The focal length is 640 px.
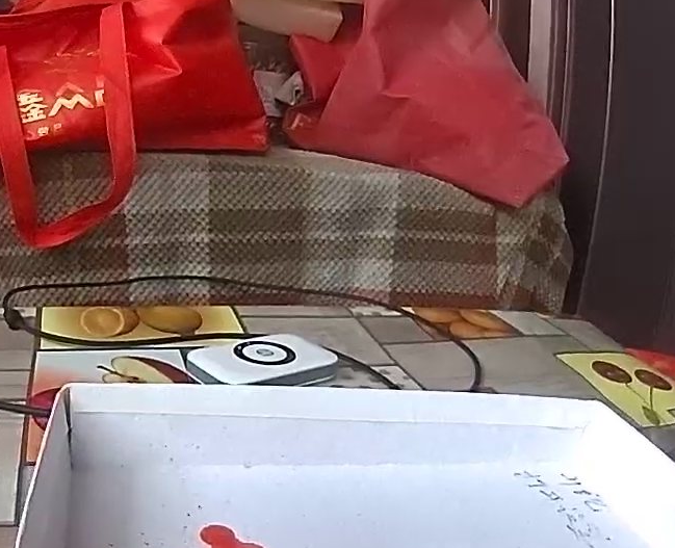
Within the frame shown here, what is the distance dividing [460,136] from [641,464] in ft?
1.400

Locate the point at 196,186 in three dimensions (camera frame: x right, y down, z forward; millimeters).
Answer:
(-134, -87, 615)

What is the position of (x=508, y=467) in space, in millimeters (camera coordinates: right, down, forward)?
(98, 101, 337)

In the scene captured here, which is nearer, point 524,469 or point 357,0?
point 524,469

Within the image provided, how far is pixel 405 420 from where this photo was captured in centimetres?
31.6

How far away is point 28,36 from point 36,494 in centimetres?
50.4

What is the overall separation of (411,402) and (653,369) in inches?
14.33

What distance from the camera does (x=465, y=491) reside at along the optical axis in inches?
12.10

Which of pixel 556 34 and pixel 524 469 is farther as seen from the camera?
pixel 556 34

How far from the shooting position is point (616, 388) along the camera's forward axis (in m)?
0.498

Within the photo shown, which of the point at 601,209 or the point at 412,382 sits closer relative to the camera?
the point at 412,382

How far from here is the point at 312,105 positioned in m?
0.760

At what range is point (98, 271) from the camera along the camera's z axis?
1.963 feet

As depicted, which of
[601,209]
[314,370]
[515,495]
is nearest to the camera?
[515,495]

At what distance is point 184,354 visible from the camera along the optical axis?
1.418 feet

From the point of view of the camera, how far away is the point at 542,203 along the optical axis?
712 millimetres

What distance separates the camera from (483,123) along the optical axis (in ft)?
2.193

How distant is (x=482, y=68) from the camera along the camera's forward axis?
681mm

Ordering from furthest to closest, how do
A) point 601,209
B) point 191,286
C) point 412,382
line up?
point 601,209, point 191,286, point 412,382

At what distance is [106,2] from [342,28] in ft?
1.002

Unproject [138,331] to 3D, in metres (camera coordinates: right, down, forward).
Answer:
(-0.146, 0.041, 0.457)

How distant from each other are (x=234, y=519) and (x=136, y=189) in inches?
16.52

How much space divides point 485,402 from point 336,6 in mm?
567
